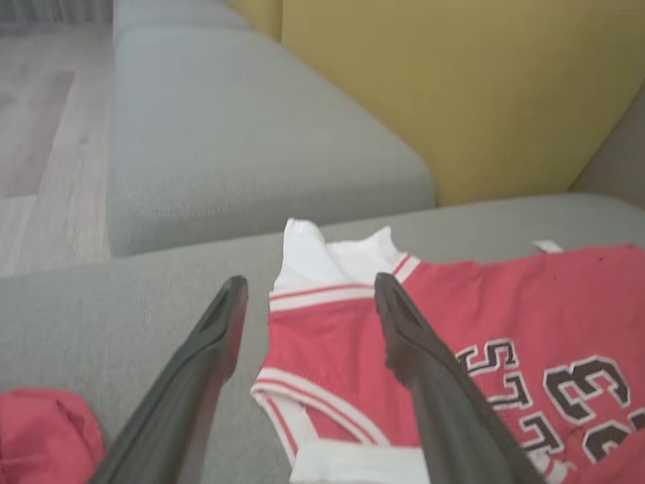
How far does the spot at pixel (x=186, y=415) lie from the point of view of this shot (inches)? 2 inches
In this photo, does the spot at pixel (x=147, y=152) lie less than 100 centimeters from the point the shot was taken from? yes
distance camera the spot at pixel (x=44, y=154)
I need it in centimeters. 108 centimeters
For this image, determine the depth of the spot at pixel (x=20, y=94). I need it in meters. 1.42 meters
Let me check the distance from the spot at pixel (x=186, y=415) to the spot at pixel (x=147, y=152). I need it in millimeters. 535 millimeters
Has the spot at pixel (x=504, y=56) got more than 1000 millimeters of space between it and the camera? no
